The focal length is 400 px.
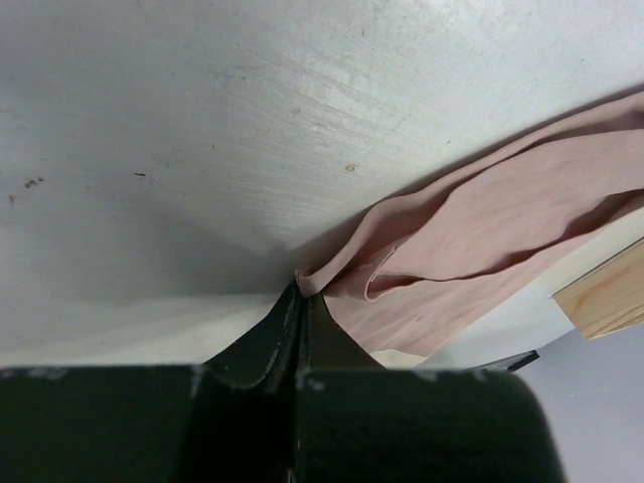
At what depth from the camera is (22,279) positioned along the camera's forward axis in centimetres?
9.2

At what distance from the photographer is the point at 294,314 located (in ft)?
0.361

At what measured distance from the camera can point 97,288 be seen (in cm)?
10.6

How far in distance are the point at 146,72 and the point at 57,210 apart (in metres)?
0.036

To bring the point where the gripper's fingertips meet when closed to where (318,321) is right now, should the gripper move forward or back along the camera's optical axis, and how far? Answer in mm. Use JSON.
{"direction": "back", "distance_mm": 46}

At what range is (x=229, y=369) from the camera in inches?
2.83

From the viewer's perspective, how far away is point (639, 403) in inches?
28.32

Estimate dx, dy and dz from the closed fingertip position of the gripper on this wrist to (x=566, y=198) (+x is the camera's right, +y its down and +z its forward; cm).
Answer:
(10.9, -3.6, 1.7)

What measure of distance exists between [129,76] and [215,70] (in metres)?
0.015

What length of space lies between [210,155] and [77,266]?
45 mm

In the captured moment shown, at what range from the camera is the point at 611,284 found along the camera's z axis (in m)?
0.347

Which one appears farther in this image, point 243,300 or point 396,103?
point 243,300

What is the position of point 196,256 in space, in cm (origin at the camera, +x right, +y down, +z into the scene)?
(-3.5, 0.4, 11.2)

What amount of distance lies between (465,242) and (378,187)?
6.8cm

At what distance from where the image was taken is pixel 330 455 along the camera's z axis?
29 mm

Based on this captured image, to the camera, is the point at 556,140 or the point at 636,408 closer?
the point at 556,140

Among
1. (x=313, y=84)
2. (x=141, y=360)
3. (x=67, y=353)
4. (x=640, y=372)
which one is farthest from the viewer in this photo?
(x=640, y=372)

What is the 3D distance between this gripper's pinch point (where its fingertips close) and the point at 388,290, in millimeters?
41

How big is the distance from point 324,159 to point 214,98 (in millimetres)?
34

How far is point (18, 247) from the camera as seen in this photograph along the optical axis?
85mm

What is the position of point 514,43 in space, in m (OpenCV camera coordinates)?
(0.047, -0.048, 0.095)

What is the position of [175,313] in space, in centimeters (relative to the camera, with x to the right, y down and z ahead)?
(-4.8, 2.4, 13.2)

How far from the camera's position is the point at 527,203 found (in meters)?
0.161

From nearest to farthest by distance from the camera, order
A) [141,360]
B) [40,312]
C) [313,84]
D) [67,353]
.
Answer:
1. [313,84]
2. [40,312]
3. [67,353]
4. [141,360]

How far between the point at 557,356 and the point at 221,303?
901mm

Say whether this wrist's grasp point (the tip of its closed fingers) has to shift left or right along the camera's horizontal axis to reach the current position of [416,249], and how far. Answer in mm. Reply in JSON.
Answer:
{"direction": "right", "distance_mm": 43}

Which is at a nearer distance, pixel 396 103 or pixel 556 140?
pixel 396 103
